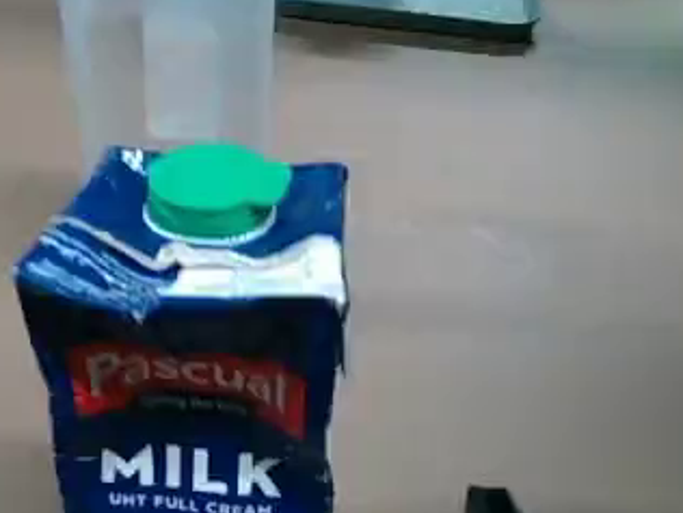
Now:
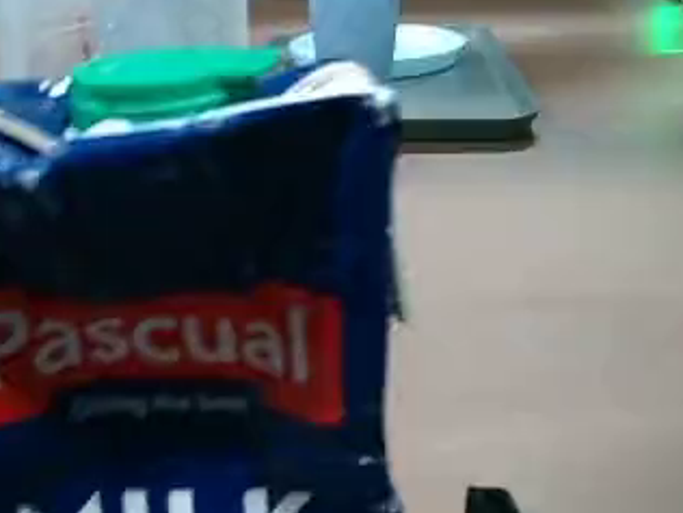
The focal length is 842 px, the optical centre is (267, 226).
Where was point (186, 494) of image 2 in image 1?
[204, 451]
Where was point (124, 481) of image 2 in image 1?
[167, 440]
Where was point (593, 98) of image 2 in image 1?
[599, 0]
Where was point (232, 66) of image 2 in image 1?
[259, 192]
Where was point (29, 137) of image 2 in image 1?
[132, 255]
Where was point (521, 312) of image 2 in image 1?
[482, 230]
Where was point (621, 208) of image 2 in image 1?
[593, 133]
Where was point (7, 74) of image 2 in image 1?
[71, 36]
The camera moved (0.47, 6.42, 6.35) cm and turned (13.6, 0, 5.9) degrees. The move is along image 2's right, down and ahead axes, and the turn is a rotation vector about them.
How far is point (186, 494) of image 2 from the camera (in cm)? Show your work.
Match in image 1: (204, 451)
Lens distortion: small
With the camera's turn undone = (204, 451) rotated by (-13.6, 0, -5.9) degrees = (234, 690)
Parallax in y = 690 - 494 = 196 px
Pixels from centre = 690 - 226 = 464 px
Depth = (focal length * move down - pixels from centre * move ahead) / parallax = (842 * 6.42 - 464 * 6.35) / 196 = (5405.64 - 2946.4) / 196 = 2459.24 / 196 = 12.5 cm
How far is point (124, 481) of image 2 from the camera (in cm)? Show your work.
Match in image 1: (167, 440)
Lens distortion: small
With the camera's turn undone = (167, 440) rotated by (-13.6, 0, -5.9) degrees = (193, 681)
Parallax in y = 681 - 481 = 200 px
Pixels from centre = 681 - 226 = 455 px
Depth = (focal length * move down - pixels from centre * move ahead) / parallax = (842 * 6.42 - 455 * 6.35) / 200 = (5405.64 - 2889.25) / 200 = 2516.39 / 200 = 12.6 cm
